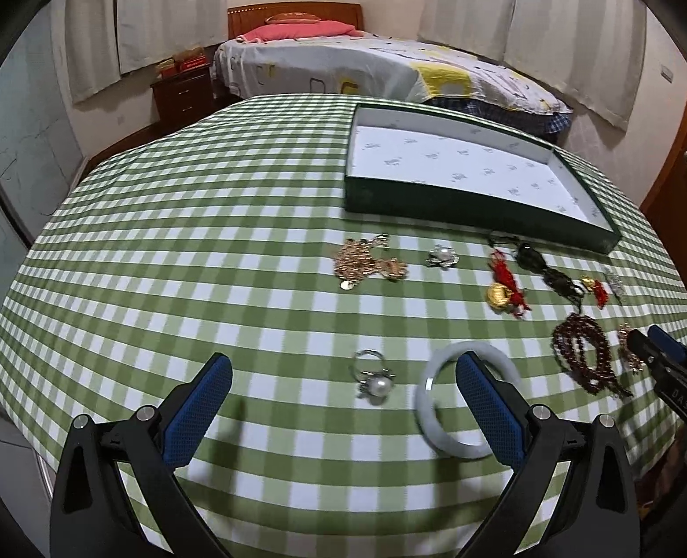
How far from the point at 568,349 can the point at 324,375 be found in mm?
175

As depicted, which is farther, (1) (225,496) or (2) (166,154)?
(2) (166,154)

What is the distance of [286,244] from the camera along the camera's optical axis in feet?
0.653

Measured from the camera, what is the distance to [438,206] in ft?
0.677

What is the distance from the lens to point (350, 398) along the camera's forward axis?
13.4 centimetres

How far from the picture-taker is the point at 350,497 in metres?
0.101

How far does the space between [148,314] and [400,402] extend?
0.583 ft

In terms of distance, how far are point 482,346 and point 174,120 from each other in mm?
2276

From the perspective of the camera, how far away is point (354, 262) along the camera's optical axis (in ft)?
0.617

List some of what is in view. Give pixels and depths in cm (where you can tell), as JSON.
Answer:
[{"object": "round green-checked table", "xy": [190, 241], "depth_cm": 20.1}, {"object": "pearl ring", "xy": [372, 379]}]

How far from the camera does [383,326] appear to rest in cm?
16.1

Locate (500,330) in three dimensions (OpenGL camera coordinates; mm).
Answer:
(107, -35, -160)

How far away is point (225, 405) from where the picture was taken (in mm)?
127

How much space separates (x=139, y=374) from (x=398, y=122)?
40.6 centimetres

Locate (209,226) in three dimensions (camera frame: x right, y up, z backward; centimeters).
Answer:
(-11.6, 4.5, -21.1)

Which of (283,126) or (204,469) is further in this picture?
(283,126)

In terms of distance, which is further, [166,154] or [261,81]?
[261,81]

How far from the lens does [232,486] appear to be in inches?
3.93
